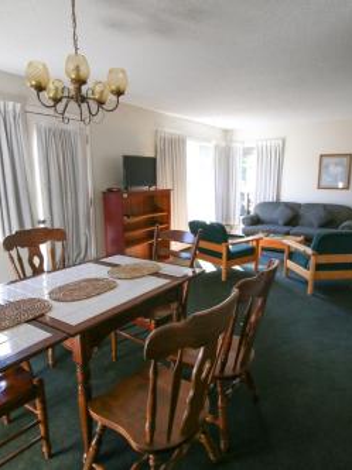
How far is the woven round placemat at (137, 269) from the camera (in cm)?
206.9
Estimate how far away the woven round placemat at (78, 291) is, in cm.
175.9
